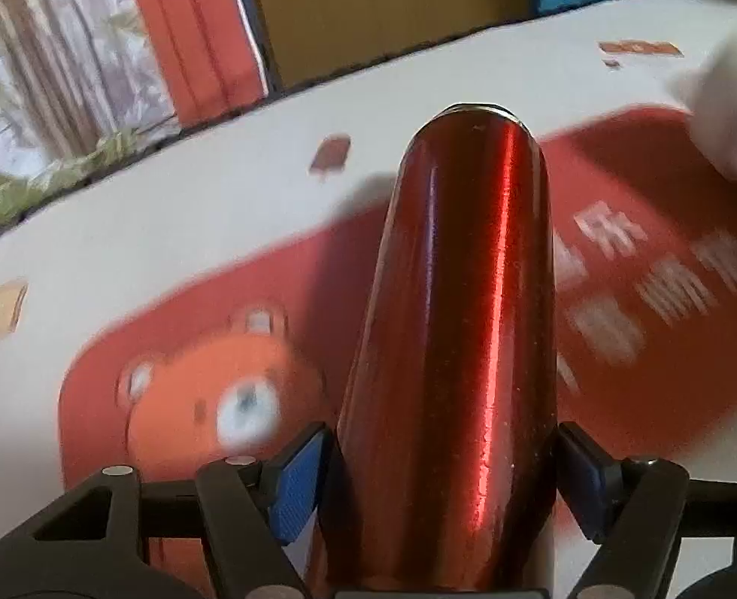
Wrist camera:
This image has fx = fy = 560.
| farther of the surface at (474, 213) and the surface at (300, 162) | The surface at (300, 162). |
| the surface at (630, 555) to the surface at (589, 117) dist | 29.3 cm. |
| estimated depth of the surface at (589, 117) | 30.2 cm. |
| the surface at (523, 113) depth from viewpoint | 31.6 cm. |
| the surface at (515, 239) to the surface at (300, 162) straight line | 19.4 cm. |
